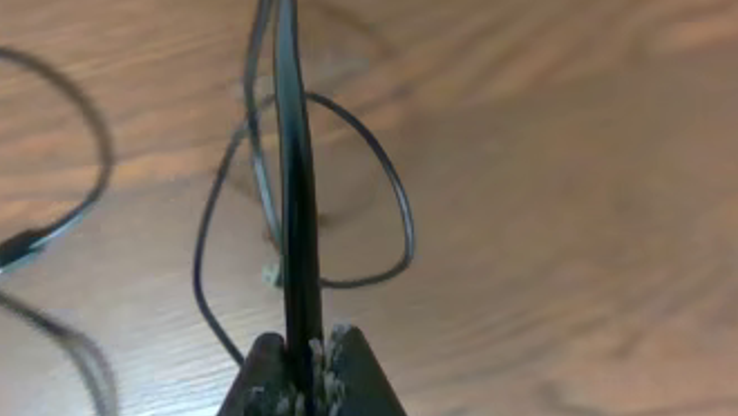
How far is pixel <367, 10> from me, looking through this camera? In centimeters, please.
Approximately 46 centimeters.
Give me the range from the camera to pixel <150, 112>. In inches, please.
That's 17 inches.
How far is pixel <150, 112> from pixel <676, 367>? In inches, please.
Roughly 15 inches.
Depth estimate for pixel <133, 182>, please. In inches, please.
17 inches or so.
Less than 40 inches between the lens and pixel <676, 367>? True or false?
true
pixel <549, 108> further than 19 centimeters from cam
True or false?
true
